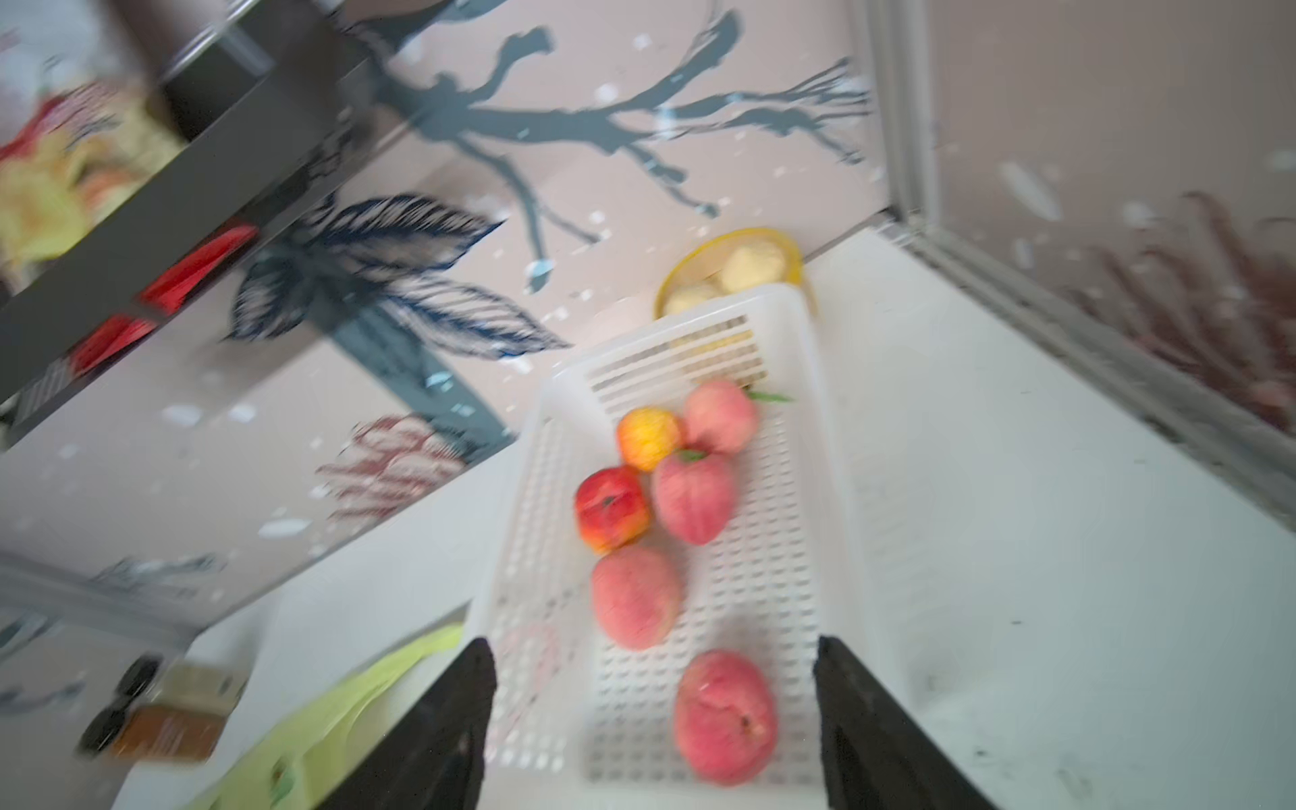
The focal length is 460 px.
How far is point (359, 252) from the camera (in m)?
0.485
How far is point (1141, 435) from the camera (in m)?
0.286
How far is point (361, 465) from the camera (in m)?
0.640
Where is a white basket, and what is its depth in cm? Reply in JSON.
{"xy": [578, 740], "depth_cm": 33.4}
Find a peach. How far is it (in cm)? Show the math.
Pixel: (726, 715)
Endpoints: (673, 718), (777, 718)
Size in pixels = 777 - 673 = 104 px
Real size ~ 5.9 cm
Depth = focal length * real size / size in pixels = 460 * 5.9 / 104 = 26.1 cm
